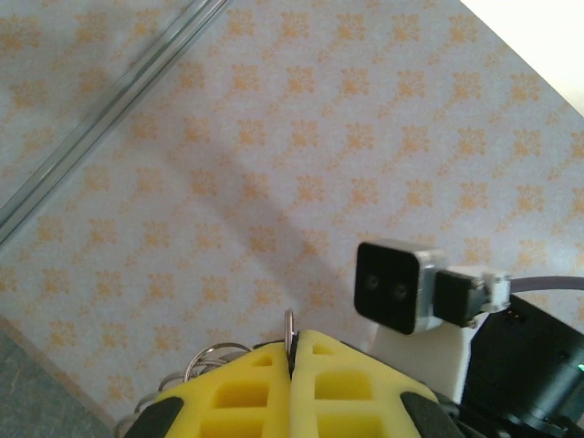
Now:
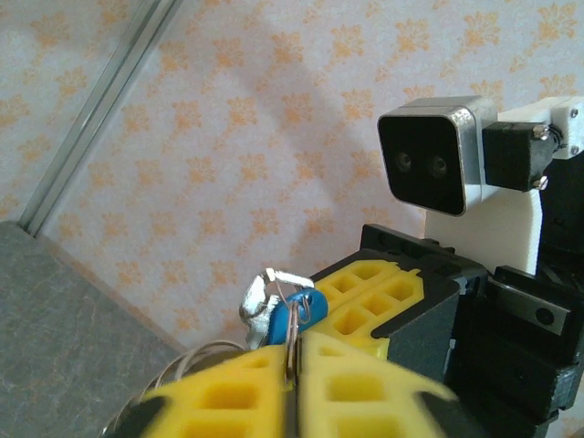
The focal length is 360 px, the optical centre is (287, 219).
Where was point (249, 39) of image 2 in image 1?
[217, 121]
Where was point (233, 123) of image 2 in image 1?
[193, 193]
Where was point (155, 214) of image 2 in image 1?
[102, 274]
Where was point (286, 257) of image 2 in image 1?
[233, 326]
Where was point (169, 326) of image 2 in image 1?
[99, 394]
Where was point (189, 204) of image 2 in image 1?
[139, 266]
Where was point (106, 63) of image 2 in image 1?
[76, 124]
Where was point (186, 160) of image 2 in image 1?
[143, 222]
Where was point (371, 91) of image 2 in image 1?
[323, 178]
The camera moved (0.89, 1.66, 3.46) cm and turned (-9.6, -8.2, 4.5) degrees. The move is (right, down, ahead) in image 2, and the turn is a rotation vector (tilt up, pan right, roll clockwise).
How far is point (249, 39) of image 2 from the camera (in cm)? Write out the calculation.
In image 1: (217, 121)
Lens distortion: small
Corrected for the turn = (217, 121) rotated by (9.6, 8.2, -4.5) degrees = (257, 59)
Shift in y = 59 − 39 = 20 px
Pixels from centre = 59 − 219 = -160 px
Depth = (focal length × move down − pixels from centre × move ahead) ÷ shift = (360 × 1.66 − (-160) × 3.46) ÷ 20 = (597.6 − (-553.6)) ÷ 20 = 1151.2 ÷ 20 = 57.6 cm
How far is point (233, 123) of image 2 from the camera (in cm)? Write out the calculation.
In image 1: (193, 193)
Lens distortion: small
Corrected for the turn = (193, 193) rotated by (9.6, 8.2, -4.5) degrees = (241, 138)
Shift in y = 138 − 123 = 15 px
Pixels from centre = 138 − 219 = -81 px
Depth = (focal length × move down − pixels from centre × move ahead) ÷ shift = (360 × 1.66 − (-81) × 3.46) ÷ 15 = (597.6 − (-280.26)) ÷ 15 = 877.86 ÷ 15 = 58.5 cm
